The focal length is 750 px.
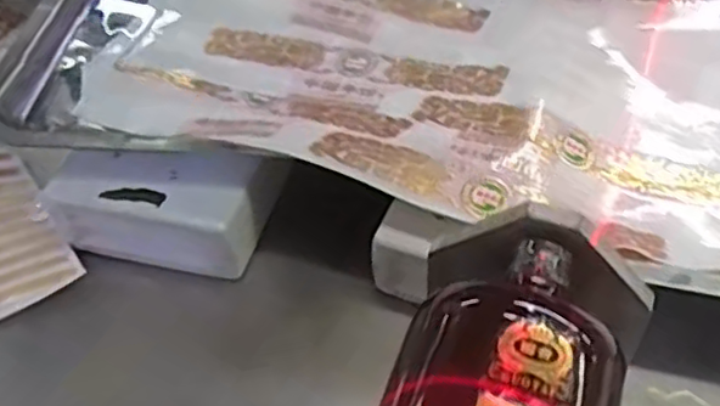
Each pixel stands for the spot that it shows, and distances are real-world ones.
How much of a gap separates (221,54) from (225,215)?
5.06 inches

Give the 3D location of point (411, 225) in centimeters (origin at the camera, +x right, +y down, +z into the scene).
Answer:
(2.9, 1.2, 40.0)

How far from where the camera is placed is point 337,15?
497mm

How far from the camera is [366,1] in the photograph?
19.96 inches

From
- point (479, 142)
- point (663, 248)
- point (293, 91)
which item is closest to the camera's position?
point (663, 248)

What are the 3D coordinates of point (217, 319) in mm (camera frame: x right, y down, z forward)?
(-79, 66, 434)

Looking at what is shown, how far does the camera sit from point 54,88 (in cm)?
46.9

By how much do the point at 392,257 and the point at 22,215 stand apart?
234 mm

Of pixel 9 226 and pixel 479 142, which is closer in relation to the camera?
pixel 479 142

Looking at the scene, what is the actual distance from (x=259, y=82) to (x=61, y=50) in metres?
0.12

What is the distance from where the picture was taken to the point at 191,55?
1.573ft

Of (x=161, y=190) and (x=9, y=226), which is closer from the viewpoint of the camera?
(x=161, y=190)

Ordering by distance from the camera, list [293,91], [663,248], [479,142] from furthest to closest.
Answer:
[293,91] > [479,142] > [663,248]

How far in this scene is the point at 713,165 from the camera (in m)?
0.40

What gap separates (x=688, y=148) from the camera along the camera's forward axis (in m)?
0.41

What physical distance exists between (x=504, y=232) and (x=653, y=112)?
0.607 ft

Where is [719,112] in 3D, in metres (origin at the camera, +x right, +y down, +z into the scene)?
(0.215, -0.055, 0.428)

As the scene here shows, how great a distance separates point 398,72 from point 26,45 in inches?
8.37

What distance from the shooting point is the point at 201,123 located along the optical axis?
434mm

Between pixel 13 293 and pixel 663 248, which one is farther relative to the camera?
pixel 13 293

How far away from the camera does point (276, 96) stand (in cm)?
45.2

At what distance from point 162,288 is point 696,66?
1.126ft

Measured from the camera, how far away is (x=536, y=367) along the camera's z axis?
23.4 cm
